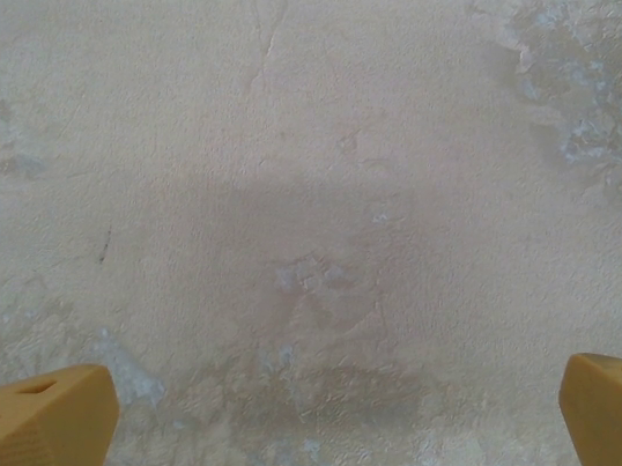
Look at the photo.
The table @ [311, 171] has a depth from the camera of 18.6 cm.
The photo places the spot at pixel [68, 455] at a depth of 8.3 cm.
The distance between the camera and the spot at pixel [412, 227] comes out to 17.8 cm.
Between the spot at pixel [502, 287] and the spot at pixel [309, 10], the lens is nearest to the spot at pixel [502, 287].
The spot at pixel [394, 312] appears at a camera distance of 17.0 cm.
The scene depth at the spot at pixel [367, 359] is 16.6 cm.
The distance between the lens and the spot at pixel [163, 187] is 18.8 cm.
